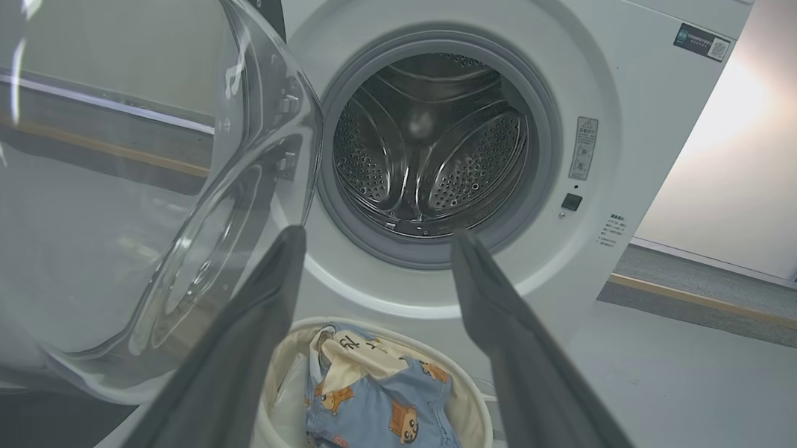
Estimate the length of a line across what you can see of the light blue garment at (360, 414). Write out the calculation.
Real size ≈ 18.5 cm
Edges: (306, 414), (446, 416)
Size in the image = √((446 − 306)² + (416 − 414)²) = 140 px
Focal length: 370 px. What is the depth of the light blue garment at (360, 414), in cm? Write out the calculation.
Distance = focal length × real size ÷ size in the image = 370 × 18.5 ÷ 140 = 48.9 cm
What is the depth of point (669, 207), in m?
1.431
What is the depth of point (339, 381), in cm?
47.2
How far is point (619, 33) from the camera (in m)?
0.418
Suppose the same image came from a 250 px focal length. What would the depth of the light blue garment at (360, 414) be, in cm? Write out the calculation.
Distance = focal length × real size ÷ size in the image = 250 × 18.5 ÷ 140 = 33.0 cm
